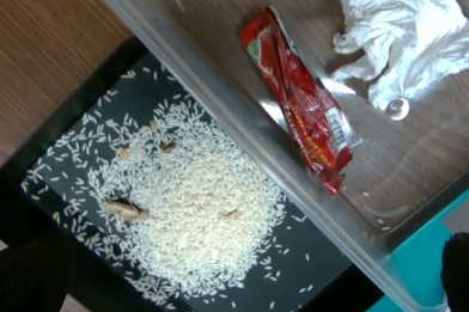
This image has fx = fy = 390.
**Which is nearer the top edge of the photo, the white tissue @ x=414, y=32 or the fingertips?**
the white tissue @ x=414, y=32

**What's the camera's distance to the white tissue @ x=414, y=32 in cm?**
24.6 cm

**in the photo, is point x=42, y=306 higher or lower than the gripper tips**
lower

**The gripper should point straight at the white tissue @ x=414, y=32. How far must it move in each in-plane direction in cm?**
right 9.8 cm; up 0.9 cm

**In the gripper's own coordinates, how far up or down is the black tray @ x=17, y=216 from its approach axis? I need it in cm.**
down 13.1 cm

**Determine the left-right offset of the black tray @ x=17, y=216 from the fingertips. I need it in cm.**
left 18.7 cm

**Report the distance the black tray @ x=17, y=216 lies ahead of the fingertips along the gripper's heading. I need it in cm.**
15.9 cm

